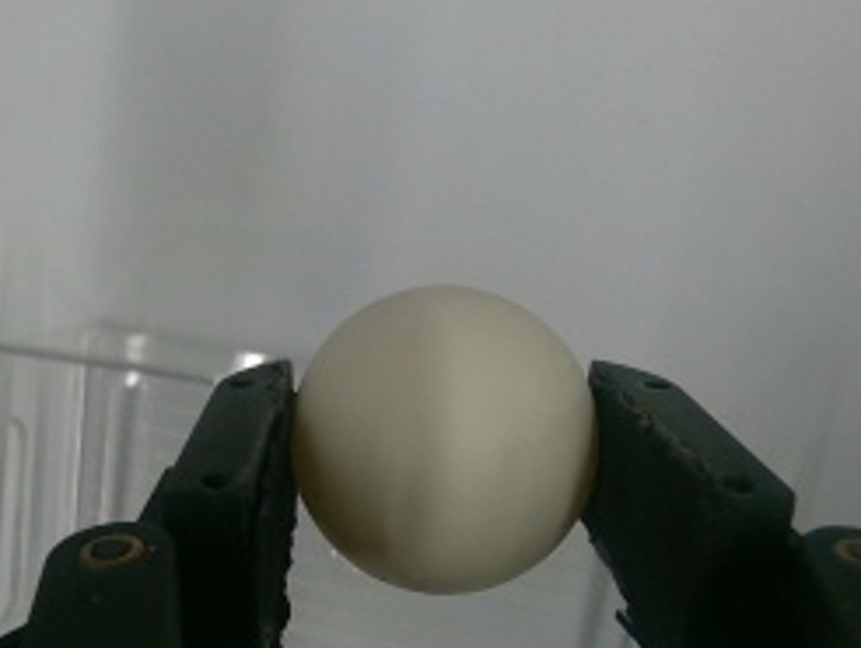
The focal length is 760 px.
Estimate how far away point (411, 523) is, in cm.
8.1
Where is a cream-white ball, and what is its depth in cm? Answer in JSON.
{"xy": [442, 439], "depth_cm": 8.0}
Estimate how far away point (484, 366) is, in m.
0.083
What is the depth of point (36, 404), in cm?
33.8
